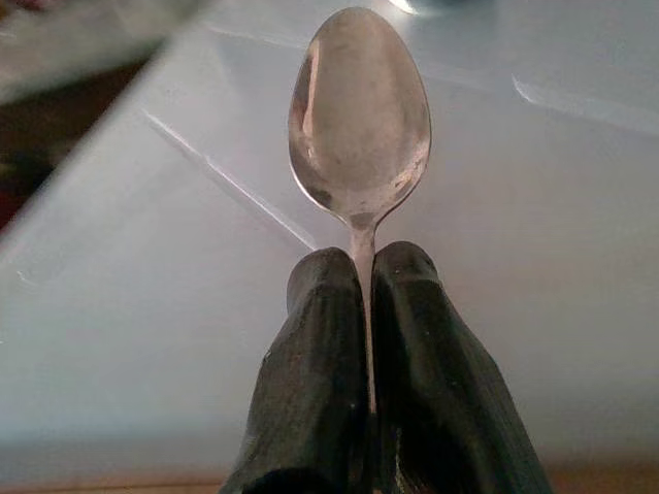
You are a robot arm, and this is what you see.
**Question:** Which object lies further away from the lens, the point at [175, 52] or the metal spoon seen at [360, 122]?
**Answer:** the point at [175, 52]

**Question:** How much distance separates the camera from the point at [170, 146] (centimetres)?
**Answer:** roughly 23 centimetres

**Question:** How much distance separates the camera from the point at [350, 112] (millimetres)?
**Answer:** roughly 121 millimetres

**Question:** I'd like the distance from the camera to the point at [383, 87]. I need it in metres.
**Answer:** roughly 0.12 metres

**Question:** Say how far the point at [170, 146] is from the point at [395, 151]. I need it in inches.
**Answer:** roughly 6 inches

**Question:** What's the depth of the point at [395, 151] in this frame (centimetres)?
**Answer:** roughly 12 centimetres

